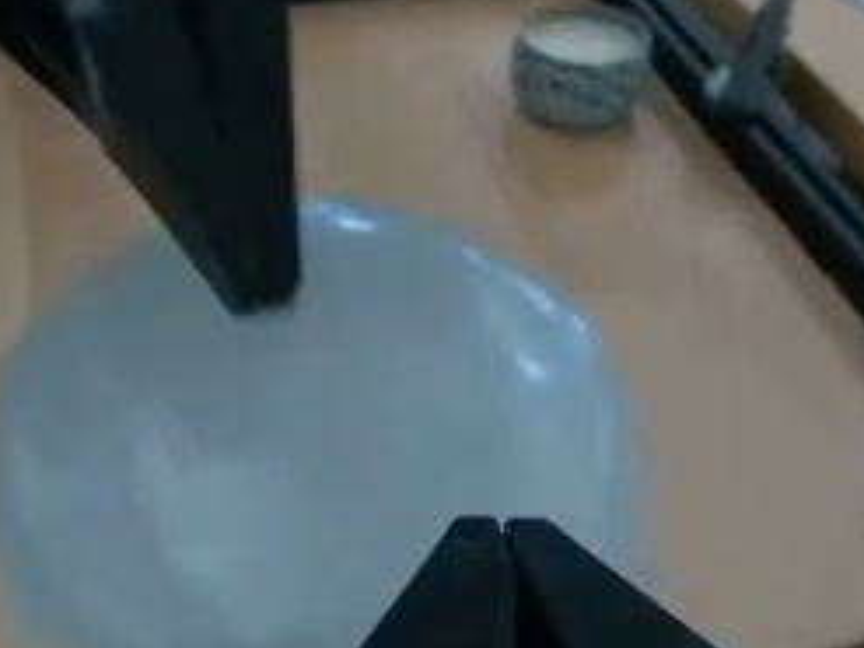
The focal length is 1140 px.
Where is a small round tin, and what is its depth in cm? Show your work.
Position in the image: (582, 68)
Edges: (512, 70), (652, 70)
Apparent span = 652 - 512 = 140 px
True span: about 6.0 cm
Depth = focal length * true span / apparent span = 1140 * 6.0 / 140 = 48.9 cm
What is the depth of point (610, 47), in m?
0.491
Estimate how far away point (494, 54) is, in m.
0.550
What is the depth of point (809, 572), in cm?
33.9
